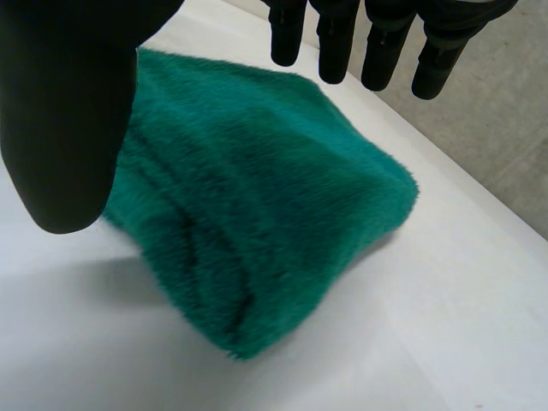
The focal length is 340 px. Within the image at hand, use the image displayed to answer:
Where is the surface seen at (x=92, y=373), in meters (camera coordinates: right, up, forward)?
(-0.068, -0.065, 0.128)

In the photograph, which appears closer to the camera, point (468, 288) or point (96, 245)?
point (96, 245)

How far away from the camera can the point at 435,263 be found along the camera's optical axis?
0.910ft

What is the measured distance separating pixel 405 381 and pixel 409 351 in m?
0.020

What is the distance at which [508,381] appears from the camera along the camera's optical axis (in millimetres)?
208

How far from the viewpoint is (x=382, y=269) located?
0.778ft

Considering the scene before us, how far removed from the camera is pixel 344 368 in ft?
0.552

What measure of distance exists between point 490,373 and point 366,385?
0.097 meters

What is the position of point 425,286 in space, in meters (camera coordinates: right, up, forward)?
(0.114, -0.061, 0.246)

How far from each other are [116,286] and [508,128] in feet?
2.295

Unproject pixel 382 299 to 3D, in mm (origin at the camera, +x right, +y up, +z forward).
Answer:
(71, -62, 215)

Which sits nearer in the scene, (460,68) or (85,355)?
(85,355)

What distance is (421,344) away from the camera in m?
0.200

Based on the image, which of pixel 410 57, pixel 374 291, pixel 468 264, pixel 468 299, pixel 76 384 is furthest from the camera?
pixel 410 57

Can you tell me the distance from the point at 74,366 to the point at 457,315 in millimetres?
235

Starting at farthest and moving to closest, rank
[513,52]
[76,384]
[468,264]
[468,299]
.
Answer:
[513,52] > [468,264] > [468,299] > [76,384]

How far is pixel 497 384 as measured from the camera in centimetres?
20.1

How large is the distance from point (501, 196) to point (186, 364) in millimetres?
668

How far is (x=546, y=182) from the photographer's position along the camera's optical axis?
0.567 meters

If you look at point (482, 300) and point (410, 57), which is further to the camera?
point (410, 57)

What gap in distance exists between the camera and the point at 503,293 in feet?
0.989

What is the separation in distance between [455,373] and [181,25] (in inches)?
18.87

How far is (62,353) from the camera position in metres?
0.129
